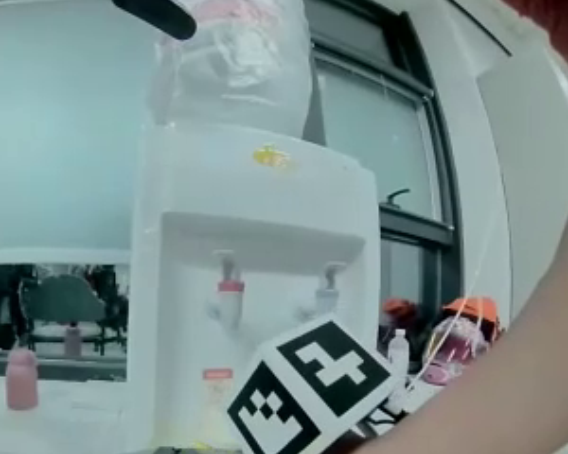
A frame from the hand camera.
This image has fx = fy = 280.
the surface at (192, 131)/the surface at (118, 263) closer to camera = surface at (192, 131)
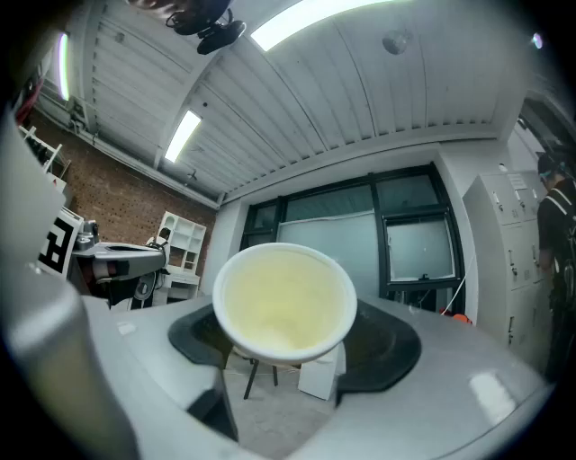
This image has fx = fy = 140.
the surface at (185, 121)/the surface at (227, 238) closer to camera = surface at (185, 121)
